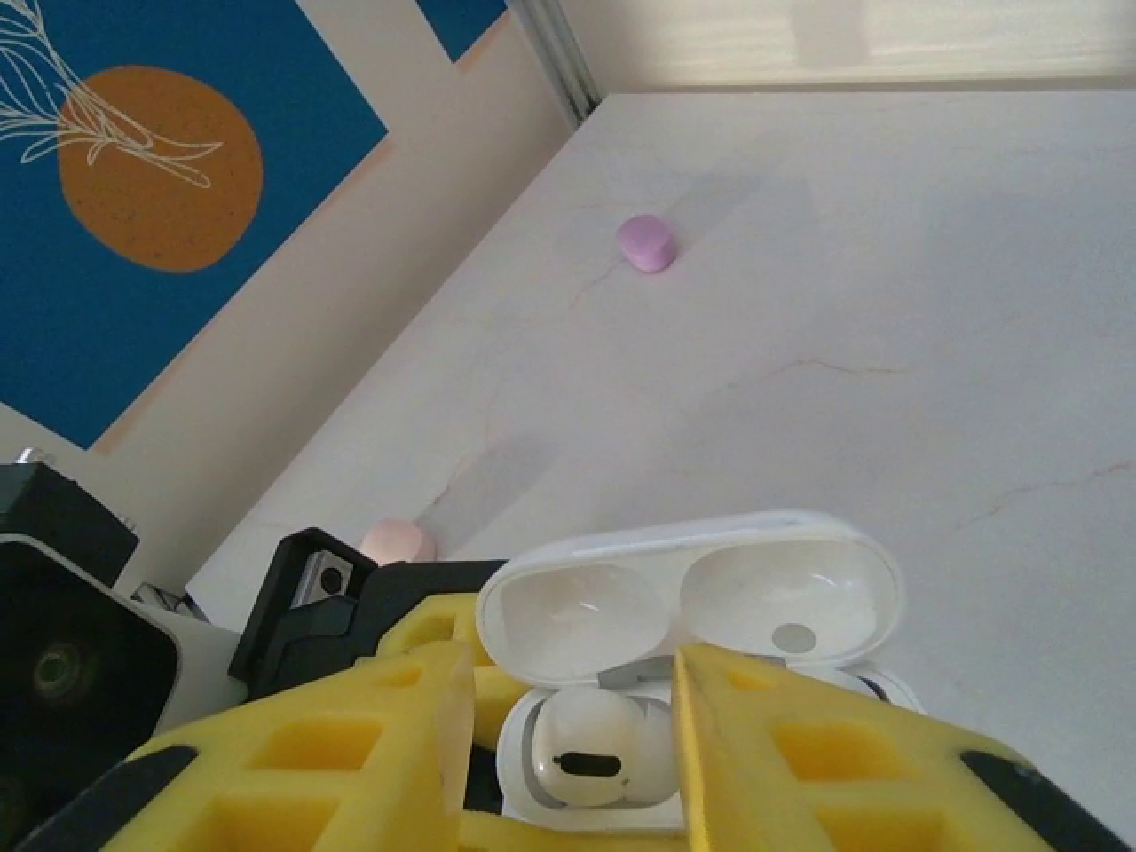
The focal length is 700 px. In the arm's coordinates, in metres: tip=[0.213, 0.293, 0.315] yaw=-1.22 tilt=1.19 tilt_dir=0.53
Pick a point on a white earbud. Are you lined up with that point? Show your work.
White earbud: at (591, 746)
Where the gripper would land if lowered vertically: (592, 689)
Gap right in the image ≈ -0.001 m
Gap up in the image ≈ -0.007 m
Image right, in the arm's axes = (cos(yaw), sin(yaw)) = (cos(-1.22), sin(-1.22)) = (0.344, -0.939)
Image up, in the arm's axes = (-sin(yaw), cos(yaw)) = (0.939, 0.344)
Move = gap right * image right + gap up * image up = -0.001 * (0.344, -0.939) + (-0.007) * (0.939, 0.344) = (-0.007, -0.001) m
Goal = tip + move = (0.213, 0.293) + (-0.007, -0.001) = (0.206, 0.292) m
Length of the move = sqrt((-0.007)^2 + (-0.001)^2) = 0.007 m
Lined up (within 0.02 m)? 0.007 < 0.02, so yes
